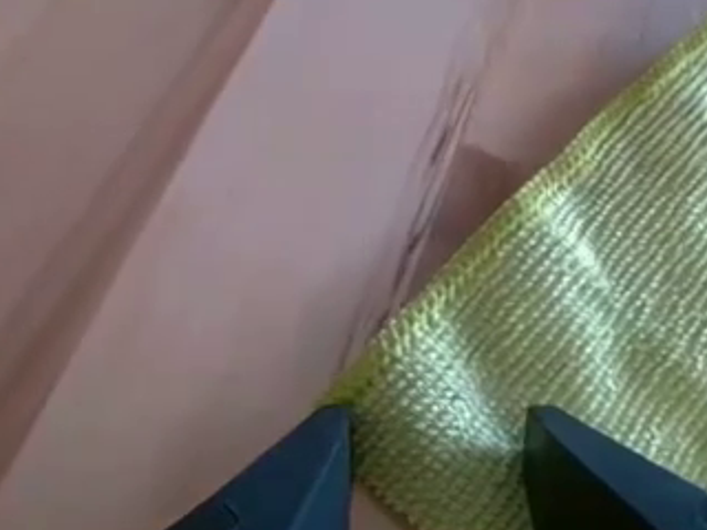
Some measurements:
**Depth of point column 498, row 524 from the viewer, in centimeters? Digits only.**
10.0

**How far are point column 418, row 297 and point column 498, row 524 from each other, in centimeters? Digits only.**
3.6

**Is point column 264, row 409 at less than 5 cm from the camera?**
No.

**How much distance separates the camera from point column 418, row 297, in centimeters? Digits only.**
11.1

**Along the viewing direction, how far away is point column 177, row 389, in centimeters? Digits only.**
10.4

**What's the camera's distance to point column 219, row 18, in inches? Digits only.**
5.3

